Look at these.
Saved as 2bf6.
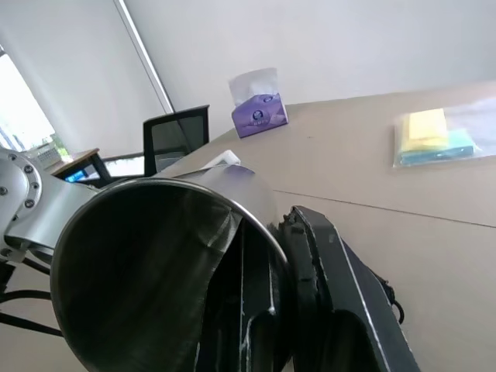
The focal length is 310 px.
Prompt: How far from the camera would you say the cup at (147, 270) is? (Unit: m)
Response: 0.110 m

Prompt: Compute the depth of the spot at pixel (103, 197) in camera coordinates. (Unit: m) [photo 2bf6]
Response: 0.068 m

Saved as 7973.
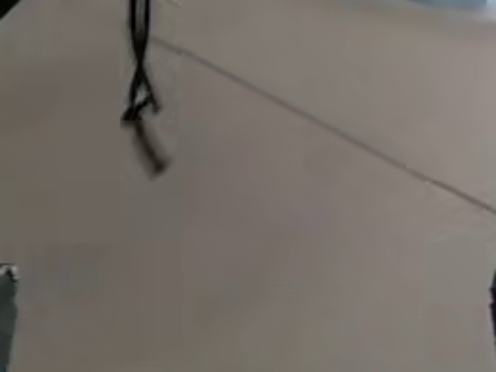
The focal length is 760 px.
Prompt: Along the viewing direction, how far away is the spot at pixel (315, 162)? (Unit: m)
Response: 0.296 m

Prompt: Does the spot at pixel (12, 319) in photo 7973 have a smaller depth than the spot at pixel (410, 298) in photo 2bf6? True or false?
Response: True

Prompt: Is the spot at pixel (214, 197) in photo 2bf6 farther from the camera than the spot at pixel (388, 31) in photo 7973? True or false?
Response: False

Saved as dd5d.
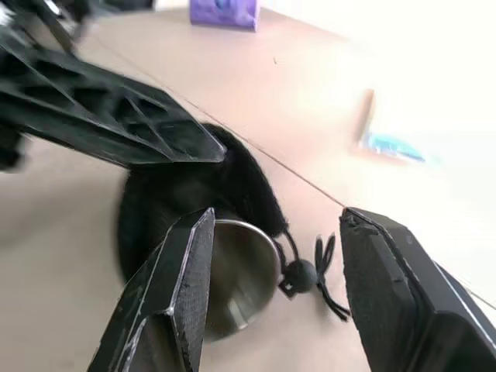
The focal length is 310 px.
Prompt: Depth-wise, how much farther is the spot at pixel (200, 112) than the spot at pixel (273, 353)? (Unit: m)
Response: 0.182 m

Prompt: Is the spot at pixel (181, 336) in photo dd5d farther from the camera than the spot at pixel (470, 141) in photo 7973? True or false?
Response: False

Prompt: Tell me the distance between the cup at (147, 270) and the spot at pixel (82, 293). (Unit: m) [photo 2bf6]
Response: 0.031 m

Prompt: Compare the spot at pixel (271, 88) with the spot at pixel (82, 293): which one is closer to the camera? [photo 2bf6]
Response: The spot at pixel (82, 293)

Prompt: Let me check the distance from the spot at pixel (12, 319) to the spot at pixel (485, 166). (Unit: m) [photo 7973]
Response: 0.237 m

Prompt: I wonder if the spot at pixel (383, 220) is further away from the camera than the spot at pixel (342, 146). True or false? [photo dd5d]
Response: False

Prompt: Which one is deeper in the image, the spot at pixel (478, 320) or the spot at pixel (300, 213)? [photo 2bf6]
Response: The spot at pixel (478, 320)

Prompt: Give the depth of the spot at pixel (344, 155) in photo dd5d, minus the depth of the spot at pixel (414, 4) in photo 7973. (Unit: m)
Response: -0.101 m

